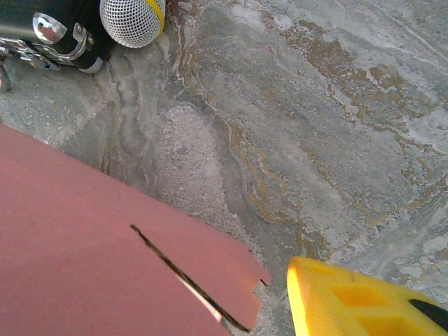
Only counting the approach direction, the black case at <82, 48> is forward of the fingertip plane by 174 mm.
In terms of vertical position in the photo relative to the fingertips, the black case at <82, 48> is further up.
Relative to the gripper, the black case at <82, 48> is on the left.
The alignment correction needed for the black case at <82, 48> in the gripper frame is 117 mm to the left and 66 mm up.
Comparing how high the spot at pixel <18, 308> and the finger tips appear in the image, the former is lower.
